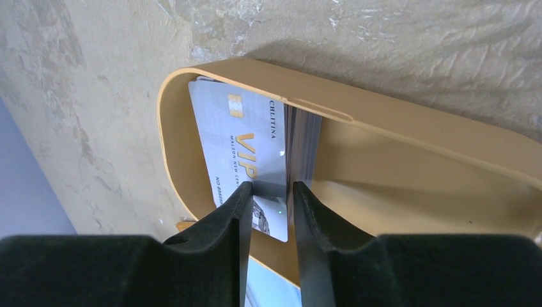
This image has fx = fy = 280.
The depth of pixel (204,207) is 7.2 in.
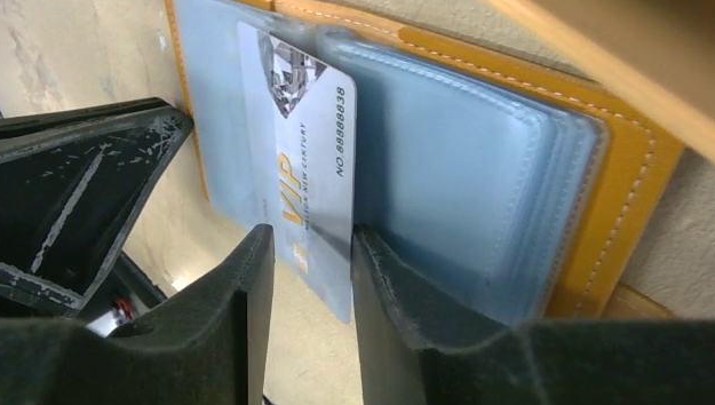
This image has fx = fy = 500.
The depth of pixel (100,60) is 9.7 in.
